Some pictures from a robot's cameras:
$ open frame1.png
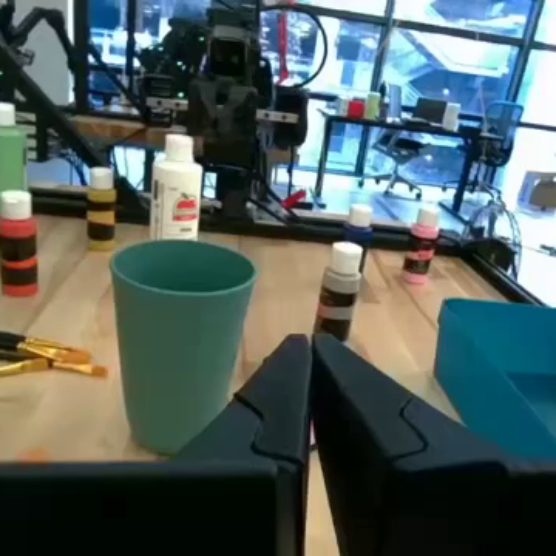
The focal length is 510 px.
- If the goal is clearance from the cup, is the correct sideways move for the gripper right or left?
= right
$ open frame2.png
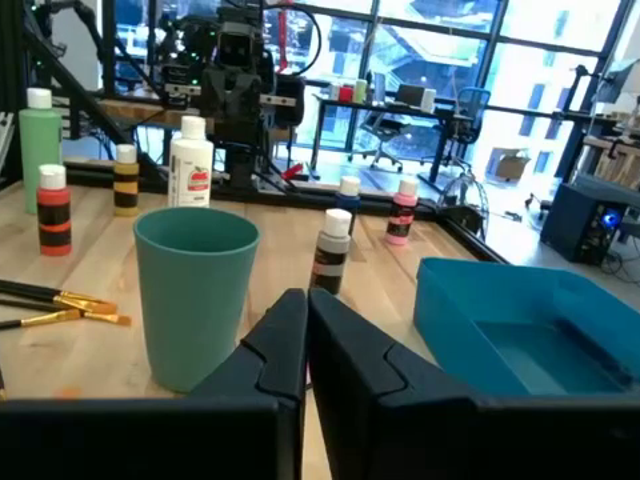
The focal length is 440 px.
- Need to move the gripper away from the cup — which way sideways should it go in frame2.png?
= right
